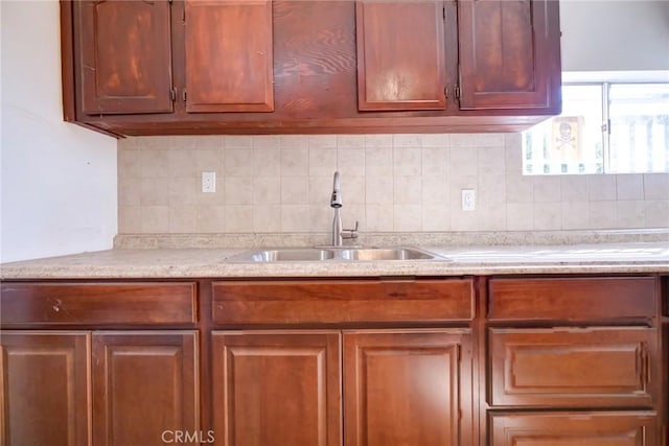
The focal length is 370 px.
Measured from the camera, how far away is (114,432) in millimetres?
1187

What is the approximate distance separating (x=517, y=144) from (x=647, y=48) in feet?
2.56

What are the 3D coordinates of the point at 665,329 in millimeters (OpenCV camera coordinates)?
(1053, 340, 1167)

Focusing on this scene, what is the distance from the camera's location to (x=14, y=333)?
1176 millimetres

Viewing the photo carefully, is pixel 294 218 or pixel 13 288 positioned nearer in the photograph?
pixel 13 288

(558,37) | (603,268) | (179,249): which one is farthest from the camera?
(179,249)

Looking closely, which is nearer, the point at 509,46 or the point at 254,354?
the point at 254,354

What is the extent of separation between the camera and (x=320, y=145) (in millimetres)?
1849

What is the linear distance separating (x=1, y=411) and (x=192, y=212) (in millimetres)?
1003

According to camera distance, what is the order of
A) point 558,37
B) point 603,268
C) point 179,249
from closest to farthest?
point 603,268 < point 558,37 < point 179,249

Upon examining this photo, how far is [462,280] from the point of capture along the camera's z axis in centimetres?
118

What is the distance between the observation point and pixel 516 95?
147 centimetres

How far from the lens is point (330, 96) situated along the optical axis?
58.6 inches

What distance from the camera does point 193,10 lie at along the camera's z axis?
1459 millimetres

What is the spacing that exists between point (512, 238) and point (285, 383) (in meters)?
1.30

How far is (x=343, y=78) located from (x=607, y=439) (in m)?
1.56

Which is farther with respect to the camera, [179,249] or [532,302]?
[179,249]

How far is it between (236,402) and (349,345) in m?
0.41

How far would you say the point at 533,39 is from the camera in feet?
4.80

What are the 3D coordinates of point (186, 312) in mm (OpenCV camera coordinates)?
(-476, 290, 1181)

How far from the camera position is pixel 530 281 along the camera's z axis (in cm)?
117

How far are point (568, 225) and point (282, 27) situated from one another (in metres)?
1.63

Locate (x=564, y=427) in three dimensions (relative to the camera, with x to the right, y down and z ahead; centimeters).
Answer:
(74, 66, 117)
